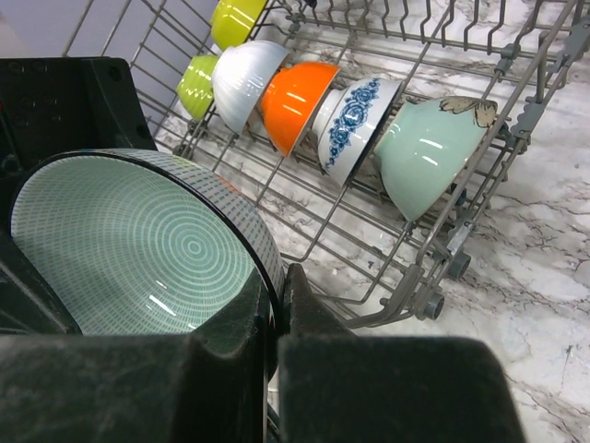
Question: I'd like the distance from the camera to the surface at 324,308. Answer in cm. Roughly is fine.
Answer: 9 centimetres.

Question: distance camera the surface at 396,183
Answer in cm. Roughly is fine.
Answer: 29 centimetres.

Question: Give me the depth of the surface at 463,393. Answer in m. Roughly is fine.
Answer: 0.03 metres.

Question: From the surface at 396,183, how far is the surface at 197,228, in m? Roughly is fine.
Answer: 0.19 metres.

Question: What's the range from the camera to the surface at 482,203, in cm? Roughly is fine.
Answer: 30 centimetres.

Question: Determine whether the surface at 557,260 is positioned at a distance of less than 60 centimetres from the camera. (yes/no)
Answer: Yes.

